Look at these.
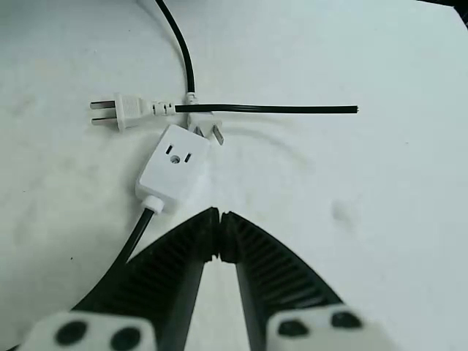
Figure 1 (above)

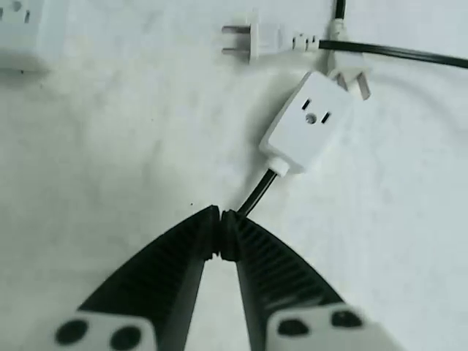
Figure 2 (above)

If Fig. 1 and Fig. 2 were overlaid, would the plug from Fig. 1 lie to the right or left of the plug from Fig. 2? left
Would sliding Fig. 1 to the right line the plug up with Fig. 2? yes
